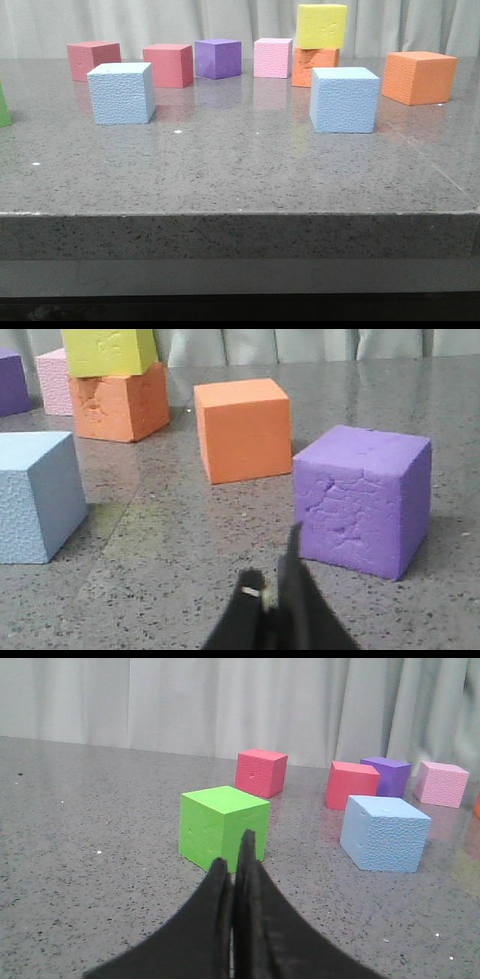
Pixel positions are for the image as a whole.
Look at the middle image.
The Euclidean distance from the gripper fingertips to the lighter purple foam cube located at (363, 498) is 17.9 cm.
